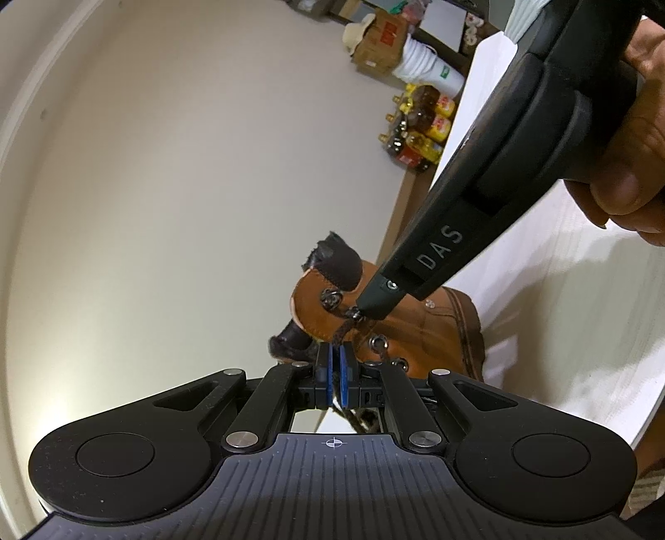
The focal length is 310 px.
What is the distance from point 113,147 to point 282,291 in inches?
53.76

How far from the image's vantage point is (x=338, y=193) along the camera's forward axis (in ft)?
5.860

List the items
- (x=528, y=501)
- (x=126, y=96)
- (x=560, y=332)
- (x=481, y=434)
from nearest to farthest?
1. (x=528, y=501)
2. (x=481, y=434)
3. (x=560, y=332)
4. (x=126, y=96)

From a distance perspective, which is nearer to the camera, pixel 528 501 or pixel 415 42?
pixel 528 501

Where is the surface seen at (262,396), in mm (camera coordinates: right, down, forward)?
(-19, 34, 80)

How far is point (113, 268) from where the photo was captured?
149.8cm

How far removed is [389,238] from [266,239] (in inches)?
29.06

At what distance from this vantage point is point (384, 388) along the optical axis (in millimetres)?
89

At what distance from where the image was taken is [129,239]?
150.7cm

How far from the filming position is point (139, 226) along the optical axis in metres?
1.515

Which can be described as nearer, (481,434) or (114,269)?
(481,434)

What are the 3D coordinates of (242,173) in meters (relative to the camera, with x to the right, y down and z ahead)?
(-0.494, -0.568, 1.636)

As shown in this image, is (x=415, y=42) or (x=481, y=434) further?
(x=415, y=42)

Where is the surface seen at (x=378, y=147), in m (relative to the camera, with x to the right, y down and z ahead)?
(0.292, -0.787, 1.806)

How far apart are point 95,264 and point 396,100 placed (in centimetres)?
210.8

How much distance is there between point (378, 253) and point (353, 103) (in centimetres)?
96.1

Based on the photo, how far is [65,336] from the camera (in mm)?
1434

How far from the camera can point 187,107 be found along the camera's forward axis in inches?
58.51

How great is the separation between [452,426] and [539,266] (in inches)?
9.93

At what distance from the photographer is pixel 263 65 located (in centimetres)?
156.2

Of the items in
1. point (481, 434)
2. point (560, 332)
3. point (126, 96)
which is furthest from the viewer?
point (126, 96)

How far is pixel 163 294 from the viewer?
63.17 inches

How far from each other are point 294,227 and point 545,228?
5.158ft
